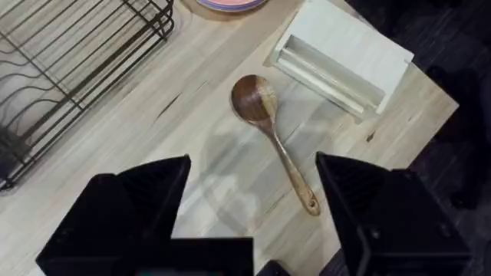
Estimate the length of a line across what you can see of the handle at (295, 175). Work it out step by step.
Real size ≈ 14.5 cm
Edge pixels: (273, 133), (317, 215)
Size in pixels = sqrt((317 - 273)^2 + (215 - 133)^2) = 93 px
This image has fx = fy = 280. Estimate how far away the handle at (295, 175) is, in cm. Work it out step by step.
Depth = focal length * real size / size in pixels = 280 * 14.5 / 93 = 43.7 cm
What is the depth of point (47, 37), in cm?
44.5
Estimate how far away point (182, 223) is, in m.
0.425
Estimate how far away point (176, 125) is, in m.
0.442
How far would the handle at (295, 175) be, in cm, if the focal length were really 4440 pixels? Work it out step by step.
Depth = focal length * real size / size in pixels = 4440 * 14.5 / 93 = 692.3 cm
